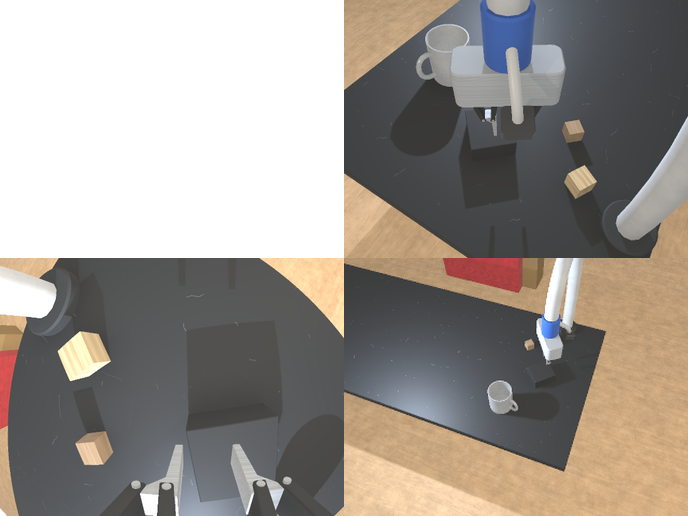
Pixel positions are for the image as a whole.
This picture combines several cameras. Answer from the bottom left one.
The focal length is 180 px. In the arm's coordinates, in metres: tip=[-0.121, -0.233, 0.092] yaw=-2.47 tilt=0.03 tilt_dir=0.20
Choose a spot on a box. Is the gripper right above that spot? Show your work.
Box: at (218, 443)
Where the gripper would land: (206, 439)
Gap right in the image: about 0.010 m
Gap up in the image: about -0.004 m
Image right, in the arm's axes = (cos(yaw), sin(yaw)) = (cos(-2.47), sin(-2.47)) = (-0.783, -0.622)
Image up, in the arm's axes = (-sin(yaw), cos(yaw)) = (0.622, -0.783)
Move = gap right * image right + gap up * image up = 0.010 * (-0.783, -0.622) + (-0.004) * (0.622, -0.783) = (-0.010, -0.003) m
Target = tip + move = (-0.121, -0.233) + (-0.010, -0.003) = (-0.131, -0.236) m
Length of the move = sqrt((-0.010)^2 + (-0.003)^2) = 0.010 m
Lined up (within 0.02 m)? 0.010 < 0.02, so yes
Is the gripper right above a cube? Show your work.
Cube: at (94, 448)
Where the gripper would land: (206, 439)
Gap right in the image: about -0.120 m
Gap up in the image: about -0.025 m
Image right, in the arm's axes = (cos(yaw), sin(yaw)) = (cos(-2.47), sin(-2.47)) = (-0.783, -0.622)
Image up, in the arm's axes = (-sin(yaw), cos(yaw)) = (0.622, -0.783)
Move = gap right * image right + gap up * image up = -0.120 * (-0.783, -0.622) + (-0.025) * (0.622, -0.783) = (0.078, 0.094) m
Target = tip + move = (-0.121, -0.233) + (0.078, 0.094) = (-0.043, -0.139) m
Length of the move = sqrt(0.078^2 + 0.094^2) = 0.122 m
Lined up (within 0.02 m)? 0.122 >= 0.02, so no
